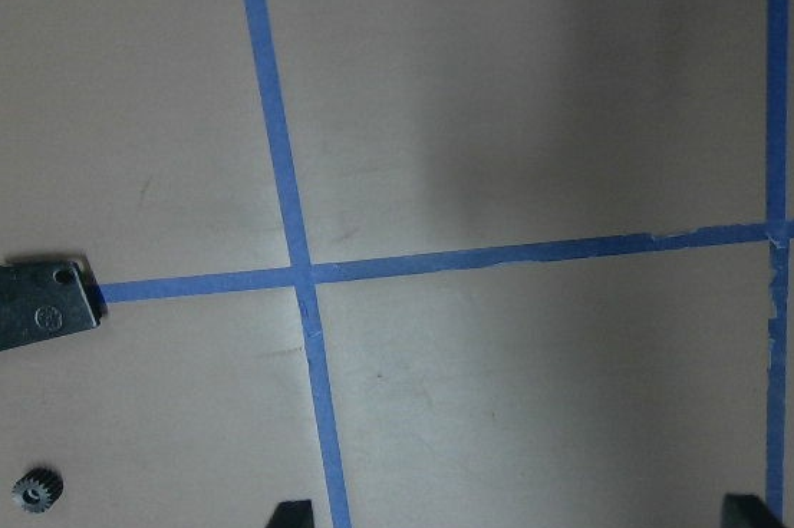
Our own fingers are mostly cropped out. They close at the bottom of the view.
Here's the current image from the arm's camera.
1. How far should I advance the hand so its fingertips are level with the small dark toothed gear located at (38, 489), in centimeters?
Around 18.5 centimeters forward.
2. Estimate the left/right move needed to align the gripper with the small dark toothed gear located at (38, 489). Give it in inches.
Close to 9.5 inches left.
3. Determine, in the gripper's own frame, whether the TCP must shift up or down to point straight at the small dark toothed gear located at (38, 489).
Move down.
